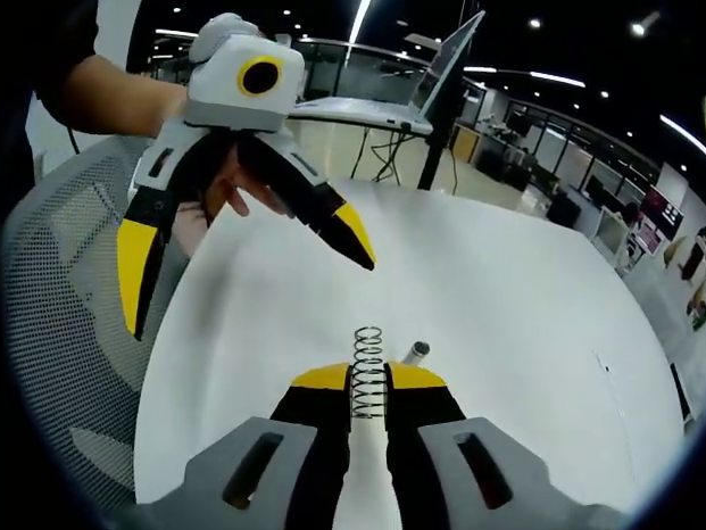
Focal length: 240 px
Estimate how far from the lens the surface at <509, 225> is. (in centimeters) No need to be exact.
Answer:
48
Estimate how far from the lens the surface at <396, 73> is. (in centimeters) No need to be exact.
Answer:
397
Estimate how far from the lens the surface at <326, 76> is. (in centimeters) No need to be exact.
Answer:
410
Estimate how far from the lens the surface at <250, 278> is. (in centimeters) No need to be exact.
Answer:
24
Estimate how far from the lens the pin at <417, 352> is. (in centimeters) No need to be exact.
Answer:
14
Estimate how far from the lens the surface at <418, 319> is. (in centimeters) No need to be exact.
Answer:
24
